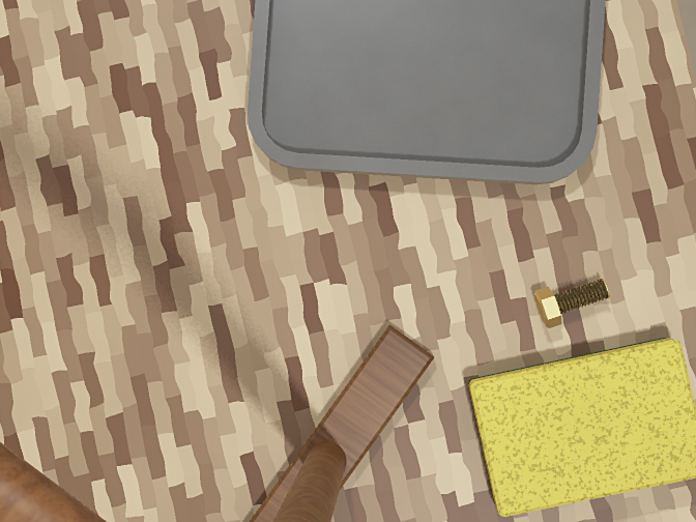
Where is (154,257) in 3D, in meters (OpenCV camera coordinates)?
(-0.109, -0.002, 0.625)

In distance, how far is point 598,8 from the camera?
0.604 meters

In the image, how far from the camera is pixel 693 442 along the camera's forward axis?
0.586m

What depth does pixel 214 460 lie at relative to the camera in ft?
2.035

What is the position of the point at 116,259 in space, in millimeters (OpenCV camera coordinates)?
(-131, -1, 626)

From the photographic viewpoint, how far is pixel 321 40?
62.1 centimetres

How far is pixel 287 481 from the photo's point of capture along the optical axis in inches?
23.88

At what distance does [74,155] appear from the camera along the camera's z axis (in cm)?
62.8

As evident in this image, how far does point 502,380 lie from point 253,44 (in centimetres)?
22.7

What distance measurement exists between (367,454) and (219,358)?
98 mm

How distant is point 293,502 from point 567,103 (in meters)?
0.293

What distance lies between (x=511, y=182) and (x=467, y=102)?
0.166 feet

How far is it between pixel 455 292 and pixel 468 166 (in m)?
0.070

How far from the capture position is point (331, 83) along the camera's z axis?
24.41 inches

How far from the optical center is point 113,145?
24.70 inches

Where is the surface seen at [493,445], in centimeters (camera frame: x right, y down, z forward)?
(7.7, 9.7, 59.0)

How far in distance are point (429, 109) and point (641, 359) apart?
0.176 meters

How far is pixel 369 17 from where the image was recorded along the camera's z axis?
62.0cm
